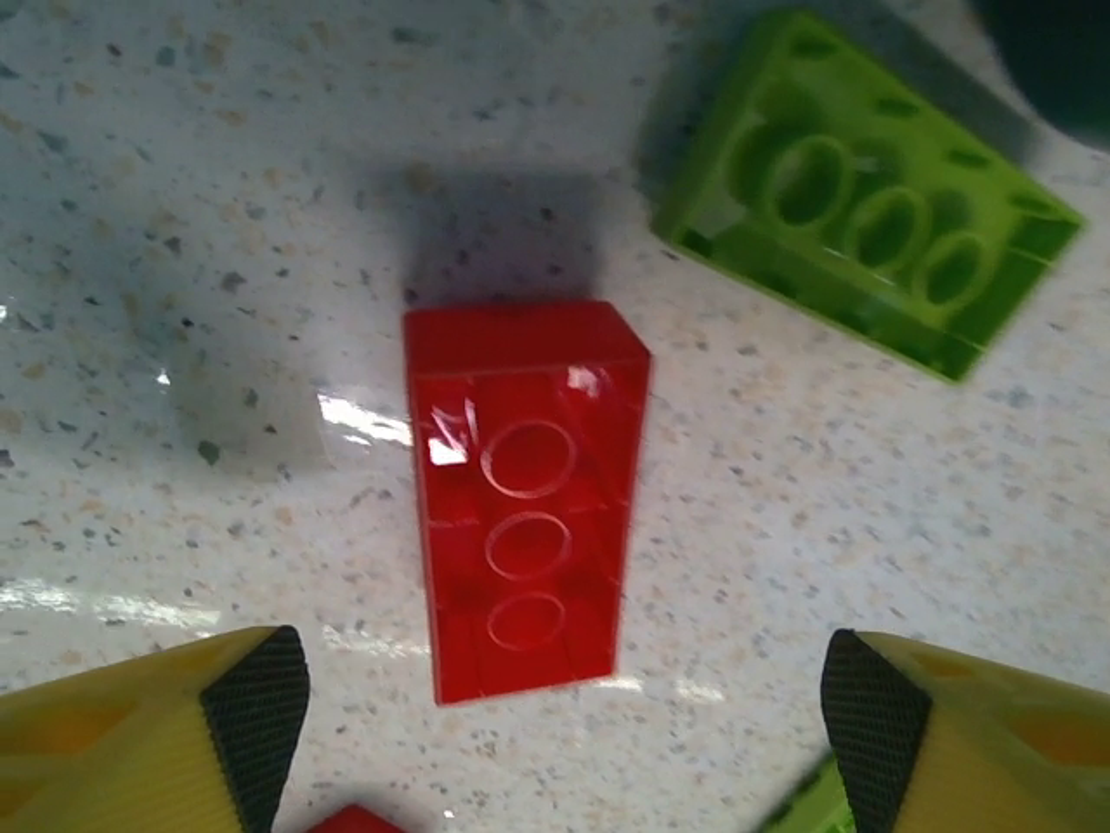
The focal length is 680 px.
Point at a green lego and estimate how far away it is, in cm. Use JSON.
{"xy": [826, 190], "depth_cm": 9.4}
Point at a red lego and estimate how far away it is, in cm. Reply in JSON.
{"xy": [526, 391], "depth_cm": 8.6}
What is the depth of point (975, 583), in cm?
17.2
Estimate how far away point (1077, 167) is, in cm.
11.5
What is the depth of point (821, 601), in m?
0.161
